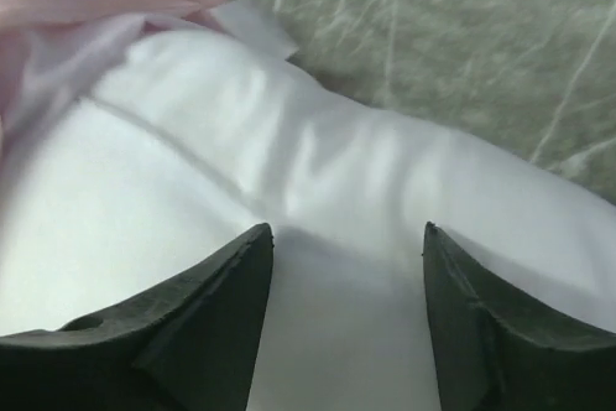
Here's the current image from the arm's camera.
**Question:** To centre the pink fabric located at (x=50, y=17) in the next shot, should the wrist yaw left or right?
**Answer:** left

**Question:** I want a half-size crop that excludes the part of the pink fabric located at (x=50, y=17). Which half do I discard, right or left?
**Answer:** left

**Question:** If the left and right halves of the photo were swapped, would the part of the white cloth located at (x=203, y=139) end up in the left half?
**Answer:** no

